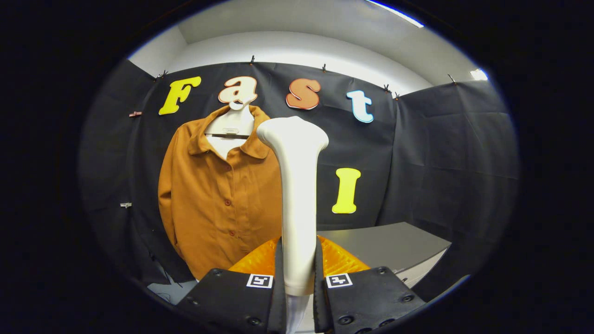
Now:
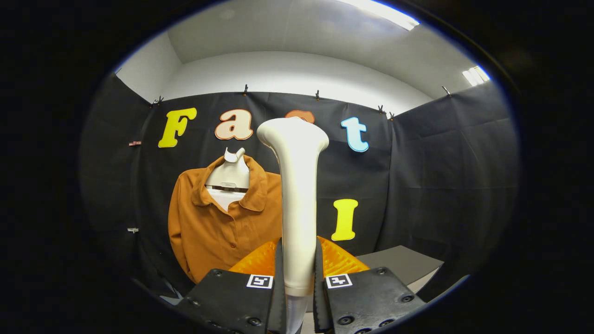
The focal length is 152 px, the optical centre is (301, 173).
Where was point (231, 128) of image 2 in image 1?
[235, 93]
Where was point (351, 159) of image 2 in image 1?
[356, 129]
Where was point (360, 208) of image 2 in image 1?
[362, 179]
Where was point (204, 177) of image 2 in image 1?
[204, 124]
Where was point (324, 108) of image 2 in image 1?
[330, 79]
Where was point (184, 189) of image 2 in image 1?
[181, 139]
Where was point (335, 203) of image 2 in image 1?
[337, 171]
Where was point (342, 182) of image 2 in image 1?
[346, 151]
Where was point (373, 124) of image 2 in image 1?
[378, 99]
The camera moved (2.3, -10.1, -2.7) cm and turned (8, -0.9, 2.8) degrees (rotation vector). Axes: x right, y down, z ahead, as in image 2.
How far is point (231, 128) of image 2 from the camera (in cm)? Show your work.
Match in image 1: (235, 93)
Lens distortion: too large to triangulate
Estimated depth ≈ 79.9 cm
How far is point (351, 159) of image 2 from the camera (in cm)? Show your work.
Match in image 1: (356, 129)
Lens distortion: too large to triangulate
Estimated depth ≈ 90.3 cm
